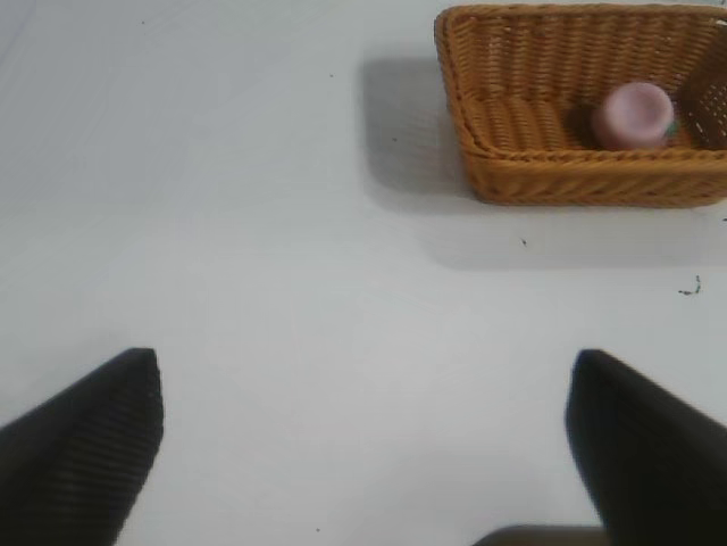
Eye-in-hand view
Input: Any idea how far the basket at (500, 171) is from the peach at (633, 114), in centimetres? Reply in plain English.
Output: Close to 14.1 cm.
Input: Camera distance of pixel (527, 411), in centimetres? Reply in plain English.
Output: Pixel (527, 411) sits about 34.9 cm away.
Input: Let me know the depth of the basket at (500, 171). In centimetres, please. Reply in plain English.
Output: It's roughly 38.2 cm from the lens.
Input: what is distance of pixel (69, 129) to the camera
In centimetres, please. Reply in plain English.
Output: I'd estimate 45.5 cm.
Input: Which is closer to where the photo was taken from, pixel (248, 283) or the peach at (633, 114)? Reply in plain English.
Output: It's pixel (248, 283).
